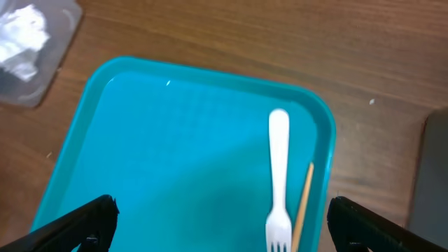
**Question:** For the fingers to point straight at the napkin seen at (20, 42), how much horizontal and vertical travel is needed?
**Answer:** left 0.272 metres, then up 0.047 metres

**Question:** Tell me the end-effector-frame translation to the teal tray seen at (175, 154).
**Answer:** left 0.055 metres, then down 0.070 metres, then forward 0.155 metres

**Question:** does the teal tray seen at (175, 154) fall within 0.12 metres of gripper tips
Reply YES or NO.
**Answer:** NO

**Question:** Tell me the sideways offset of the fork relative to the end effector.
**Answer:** right 0.057 metres

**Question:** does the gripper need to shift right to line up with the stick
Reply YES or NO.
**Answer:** YES

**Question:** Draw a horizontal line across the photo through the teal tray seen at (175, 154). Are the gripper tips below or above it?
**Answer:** below

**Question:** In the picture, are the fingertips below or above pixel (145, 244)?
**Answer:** above

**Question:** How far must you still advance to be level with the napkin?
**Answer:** 0.247 metres

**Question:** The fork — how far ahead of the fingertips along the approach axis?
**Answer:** 0.118 metres

